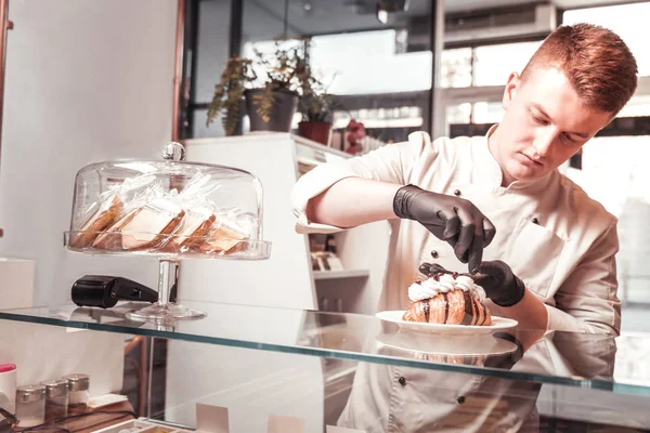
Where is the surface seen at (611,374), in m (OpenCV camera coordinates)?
(0.33, 0.18, 0.71)

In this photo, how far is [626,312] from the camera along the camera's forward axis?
3.71 meters

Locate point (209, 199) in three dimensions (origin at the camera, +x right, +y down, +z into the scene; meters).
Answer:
(-0.25, -0.04, 1.31)

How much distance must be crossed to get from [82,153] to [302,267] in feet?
3.58

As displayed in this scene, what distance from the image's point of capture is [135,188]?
1212 millimetres

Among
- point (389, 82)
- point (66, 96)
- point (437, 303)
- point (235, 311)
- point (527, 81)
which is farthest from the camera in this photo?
point (389, 82)

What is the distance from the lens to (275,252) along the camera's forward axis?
2.86 m

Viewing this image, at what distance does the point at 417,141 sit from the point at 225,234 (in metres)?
0.79

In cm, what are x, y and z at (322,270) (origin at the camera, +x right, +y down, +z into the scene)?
(-1, 29, 327)

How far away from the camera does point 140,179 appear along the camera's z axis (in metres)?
1.24

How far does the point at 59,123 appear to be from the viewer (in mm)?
2535

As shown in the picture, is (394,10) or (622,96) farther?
(394,10)

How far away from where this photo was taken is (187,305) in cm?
127

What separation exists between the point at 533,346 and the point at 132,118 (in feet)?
8.36

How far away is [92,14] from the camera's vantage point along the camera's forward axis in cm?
273

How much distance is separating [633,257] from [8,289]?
11.4 ft

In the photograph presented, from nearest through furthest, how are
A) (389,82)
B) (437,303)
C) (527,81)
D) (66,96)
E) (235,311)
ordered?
(437,303) < (235,311) < (527,81) < (66,96) < (389,82)

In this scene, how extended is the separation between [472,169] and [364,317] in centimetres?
69

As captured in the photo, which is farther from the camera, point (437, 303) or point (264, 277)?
point (264, 277)

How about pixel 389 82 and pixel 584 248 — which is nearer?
pixel 584 248

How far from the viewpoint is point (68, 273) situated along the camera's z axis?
261cm

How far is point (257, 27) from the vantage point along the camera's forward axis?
3.86 meters

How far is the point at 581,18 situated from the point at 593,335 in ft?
11.7
